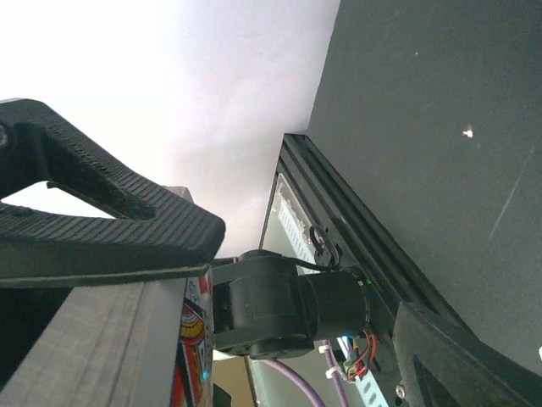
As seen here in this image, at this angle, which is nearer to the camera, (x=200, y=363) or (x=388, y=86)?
(x=200, y=363)

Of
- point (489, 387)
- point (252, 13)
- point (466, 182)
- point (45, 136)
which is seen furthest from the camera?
point (252, 13)

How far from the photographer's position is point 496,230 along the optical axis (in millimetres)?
207

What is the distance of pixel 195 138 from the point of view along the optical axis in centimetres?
52.1

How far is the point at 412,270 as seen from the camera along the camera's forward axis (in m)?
0.278

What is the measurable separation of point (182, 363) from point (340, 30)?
0.419 metres

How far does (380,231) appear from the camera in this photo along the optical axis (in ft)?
1.041

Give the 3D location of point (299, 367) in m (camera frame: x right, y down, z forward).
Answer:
(0.048, 0.247, 0.501)

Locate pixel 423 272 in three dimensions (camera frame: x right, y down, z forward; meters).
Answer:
(0.126, 0.055, 0.265)

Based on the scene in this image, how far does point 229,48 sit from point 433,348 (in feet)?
1.524

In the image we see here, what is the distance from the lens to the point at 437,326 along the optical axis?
7.3 centimetres

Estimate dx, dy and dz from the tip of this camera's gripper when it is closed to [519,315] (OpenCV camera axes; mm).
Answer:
(146, 32, 98)

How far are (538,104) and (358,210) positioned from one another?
0.622 feet

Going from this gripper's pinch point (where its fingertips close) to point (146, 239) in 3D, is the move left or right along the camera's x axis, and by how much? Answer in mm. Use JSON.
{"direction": "left", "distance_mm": 26}

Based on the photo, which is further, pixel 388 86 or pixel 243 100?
pixel 243 100

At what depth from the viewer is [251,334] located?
25.4 cm

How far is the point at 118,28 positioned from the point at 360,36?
0.959 feet

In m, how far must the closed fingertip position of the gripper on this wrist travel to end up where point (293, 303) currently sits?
0.183

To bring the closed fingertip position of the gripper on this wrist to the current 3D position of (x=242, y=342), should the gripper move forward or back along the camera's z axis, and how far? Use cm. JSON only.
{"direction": "forward", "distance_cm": 15.8}

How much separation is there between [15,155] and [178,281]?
5.9 centimetres

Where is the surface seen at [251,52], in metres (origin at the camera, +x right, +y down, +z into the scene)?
(-0.023, -0.215, 0.465)

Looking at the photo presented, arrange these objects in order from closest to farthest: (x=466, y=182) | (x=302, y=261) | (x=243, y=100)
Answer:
(x=466, y=182) < (x=302, y=261) < (x=243, y=100)

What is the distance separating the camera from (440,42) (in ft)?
0.816

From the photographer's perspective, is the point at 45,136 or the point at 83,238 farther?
the point at 45,136

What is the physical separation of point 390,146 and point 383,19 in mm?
124

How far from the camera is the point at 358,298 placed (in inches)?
12.10

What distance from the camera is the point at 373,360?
0.315 meters
